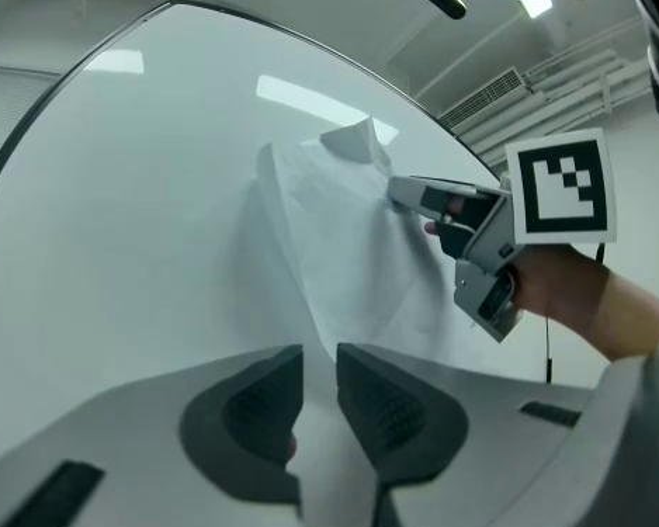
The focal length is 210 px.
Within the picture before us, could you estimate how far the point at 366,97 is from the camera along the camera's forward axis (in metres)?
0.27

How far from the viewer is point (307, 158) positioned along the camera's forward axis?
0.18m

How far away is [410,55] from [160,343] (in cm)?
245.6

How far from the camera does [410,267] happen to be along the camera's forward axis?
0.22m

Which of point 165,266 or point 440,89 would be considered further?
point 440,89

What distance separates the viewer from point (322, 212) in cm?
17.9

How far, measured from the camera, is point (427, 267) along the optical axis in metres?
0.23

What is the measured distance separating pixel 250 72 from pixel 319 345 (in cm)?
29.9

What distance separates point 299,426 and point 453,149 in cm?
52.8

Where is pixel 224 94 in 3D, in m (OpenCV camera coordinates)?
(-0.106, -0.169, 0.161)

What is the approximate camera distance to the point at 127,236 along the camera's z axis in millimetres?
108

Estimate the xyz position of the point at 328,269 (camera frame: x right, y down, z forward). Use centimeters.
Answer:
(-0.1, 0.5, 17.1)

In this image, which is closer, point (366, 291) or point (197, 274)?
point (197, 274)

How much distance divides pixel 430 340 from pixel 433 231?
0.12 meters

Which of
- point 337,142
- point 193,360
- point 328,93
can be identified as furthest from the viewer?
point 328,93

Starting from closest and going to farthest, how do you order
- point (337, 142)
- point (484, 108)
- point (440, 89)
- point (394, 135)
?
point (337, 142) < point (394, 135) < point (484, 108) < point (440, 89)

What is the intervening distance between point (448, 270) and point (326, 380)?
0.664 feet

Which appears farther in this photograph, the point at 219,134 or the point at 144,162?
the point at 219,134

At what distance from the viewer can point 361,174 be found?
213mm

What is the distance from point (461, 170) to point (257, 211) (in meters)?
0.42

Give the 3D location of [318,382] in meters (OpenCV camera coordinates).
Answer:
(-0.008, 0.091, 0.151)

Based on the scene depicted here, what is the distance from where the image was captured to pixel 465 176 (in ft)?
1.24

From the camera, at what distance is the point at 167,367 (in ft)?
0.35
